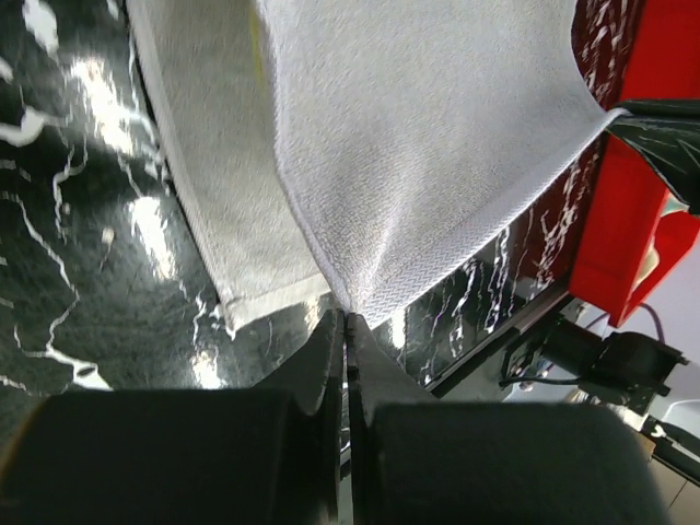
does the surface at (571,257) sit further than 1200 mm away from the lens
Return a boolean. false
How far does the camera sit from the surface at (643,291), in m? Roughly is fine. approx. 0.60 m
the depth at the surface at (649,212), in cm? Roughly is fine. approx. 46 cm
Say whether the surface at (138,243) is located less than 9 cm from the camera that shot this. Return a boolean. false
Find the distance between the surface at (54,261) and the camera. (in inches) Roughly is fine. approx. 7 in
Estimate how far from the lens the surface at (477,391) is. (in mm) approx. 518 mm
